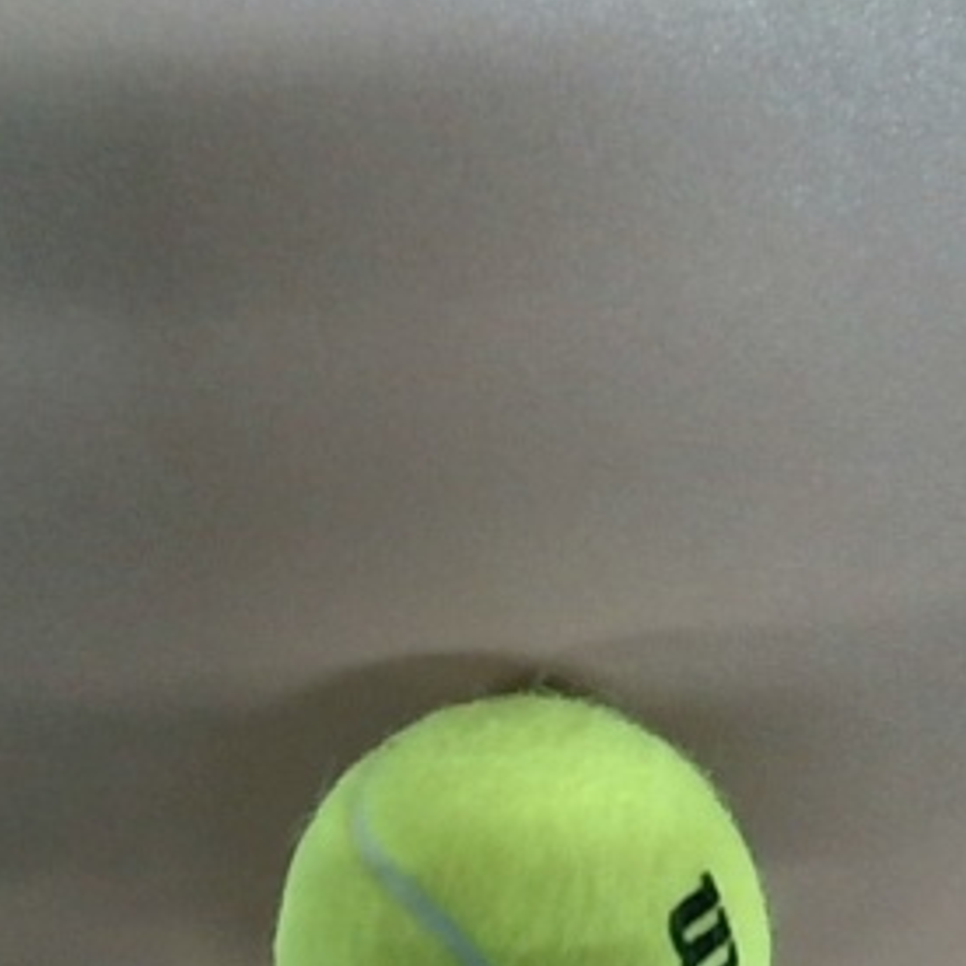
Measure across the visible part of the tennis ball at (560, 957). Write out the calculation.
Physical size ≈ 6.3 cm
Opposite edges: (274, 957), (768, 957)
Size in pixels = 768 − 274 = 494 px
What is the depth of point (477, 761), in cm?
17.1
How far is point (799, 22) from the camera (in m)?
0.178
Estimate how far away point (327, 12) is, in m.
0.176
